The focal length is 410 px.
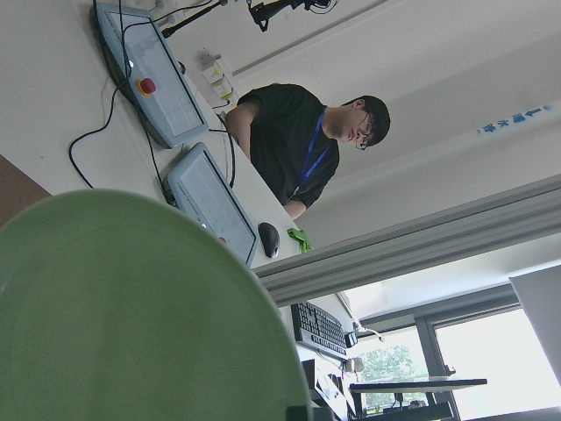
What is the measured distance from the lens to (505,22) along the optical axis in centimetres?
221.6

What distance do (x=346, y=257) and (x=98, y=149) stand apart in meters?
0.459

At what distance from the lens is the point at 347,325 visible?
1.723 metres

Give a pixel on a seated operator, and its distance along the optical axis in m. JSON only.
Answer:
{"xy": [298, 141], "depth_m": 1.573}

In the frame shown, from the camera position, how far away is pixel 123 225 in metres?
0.216

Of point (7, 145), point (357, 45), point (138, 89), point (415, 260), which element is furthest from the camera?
point (357, 45)

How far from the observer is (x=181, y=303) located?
219 millimetres

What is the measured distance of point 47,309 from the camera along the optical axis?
0.693ft

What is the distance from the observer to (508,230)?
0.424 m

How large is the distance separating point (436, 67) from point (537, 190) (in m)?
2.237

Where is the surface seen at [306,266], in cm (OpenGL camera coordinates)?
(3.0, -6.4, -48.6)

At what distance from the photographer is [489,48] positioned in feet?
7.591

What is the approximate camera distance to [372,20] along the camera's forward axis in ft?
7.150

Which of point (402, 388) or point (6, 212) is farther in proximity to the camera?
point (402, 388)

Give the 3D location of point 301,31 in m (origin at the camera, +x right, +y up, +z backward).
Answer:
(0.114, 0.985, -2.210)

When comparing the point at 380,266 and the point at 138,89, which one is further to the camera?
the point at 138,89

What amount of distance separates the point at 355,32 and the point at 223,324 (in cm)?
230.4

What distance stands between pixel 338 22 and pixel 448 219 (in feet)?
6.653
